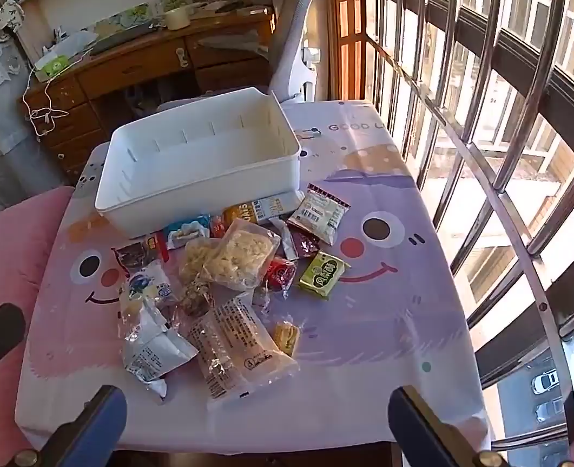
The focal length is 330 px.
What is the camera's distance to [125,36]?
1156 mm

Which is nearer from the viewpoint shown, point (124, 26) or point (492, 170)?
point (492, 170)

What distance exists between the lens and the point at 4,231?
762 mm

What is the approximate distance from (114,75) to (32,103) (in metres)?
0.424

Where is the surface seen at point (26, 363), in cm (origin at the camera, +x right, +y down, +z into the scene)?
(-41.6, 18.8, 37.6)

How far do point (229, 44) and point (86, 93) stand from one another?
64.9 cm

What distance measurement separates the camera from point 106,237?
0.514 m

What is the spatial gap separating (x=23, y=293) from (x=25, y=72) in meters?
1.288

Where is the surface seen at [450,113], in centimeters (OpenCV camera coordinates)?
(31.1, -24.0, 55.2)

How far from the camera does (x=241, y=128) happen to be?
65.5 centimetres

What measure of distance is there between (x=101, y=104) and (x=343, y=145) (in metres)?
1.260

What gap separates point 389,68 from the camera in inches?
31.63

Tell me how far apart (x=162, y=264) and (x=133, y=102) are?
151.8 cm

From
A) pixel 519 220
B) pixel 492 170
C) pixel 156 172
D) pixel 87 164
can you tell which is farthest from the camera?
pixel 87 164

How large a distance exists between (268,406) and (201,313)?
0.464 ft

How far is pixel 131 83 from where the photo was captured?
1.181 metres

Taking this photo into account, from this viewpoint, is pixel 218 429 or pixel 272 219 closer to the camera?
pixel 218 429

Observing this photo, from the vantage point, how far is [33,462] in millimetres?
50

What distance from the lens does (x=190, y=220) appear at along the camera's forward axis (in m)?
0.480

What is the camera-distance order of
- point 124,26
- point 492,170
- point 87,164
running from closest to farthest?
1. point 492,170
2. point 87,164
3. point 124,26

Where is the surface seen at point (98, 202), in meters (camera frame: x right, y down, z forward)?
(-0.283, -0.057, 0.445)

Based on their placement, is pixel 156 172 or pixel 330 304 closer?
pixel 330 304

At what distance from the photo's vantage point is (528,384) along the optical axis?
971 millimetres
